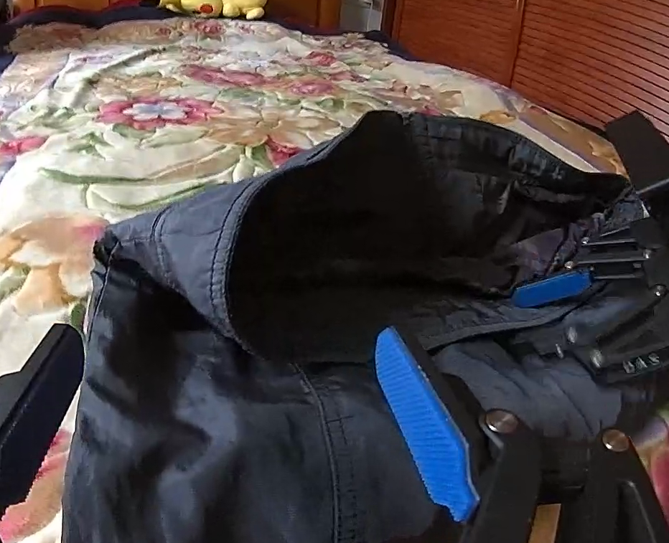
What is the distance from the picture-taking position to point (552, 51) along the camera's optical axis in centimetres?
107.9

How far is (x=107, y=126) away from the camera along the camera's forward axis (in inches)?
21.33

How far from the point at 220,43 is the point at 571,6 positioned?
1.094m

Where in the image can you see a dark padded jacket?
(240, 454)

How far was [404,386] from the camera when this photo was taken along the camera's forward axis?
108 mm

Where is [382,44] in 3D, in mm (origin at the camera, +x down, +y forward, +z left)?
(-874, 1589, -226)

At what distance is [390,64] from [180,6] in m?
0.810

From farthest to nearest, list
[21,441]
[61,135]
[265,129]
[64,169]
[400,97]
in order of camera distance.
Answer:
[400,97]
[265,129]
[61,135]
[64,169]
[21,441]

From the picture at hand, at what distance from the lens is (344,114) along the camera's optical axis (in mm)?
763

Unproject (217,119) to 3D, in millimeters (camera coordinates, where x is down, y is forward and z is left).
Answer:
(-234, 636, 174)

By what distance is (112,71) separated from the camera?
2.692 feet

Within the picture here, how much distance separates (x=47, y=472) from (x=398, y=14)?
1.918 metres

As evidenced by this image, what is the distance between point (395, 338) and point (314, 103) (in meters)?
0.759

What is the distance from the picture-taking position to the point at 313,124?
68.7cm

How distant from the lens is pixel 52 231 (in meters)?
0.328

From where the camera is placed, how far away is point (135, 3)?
1.260 meters

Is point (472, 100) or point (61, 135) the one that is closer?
point (61, 135)

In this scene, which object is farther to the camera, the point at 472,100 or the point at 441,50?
the point at 441,50
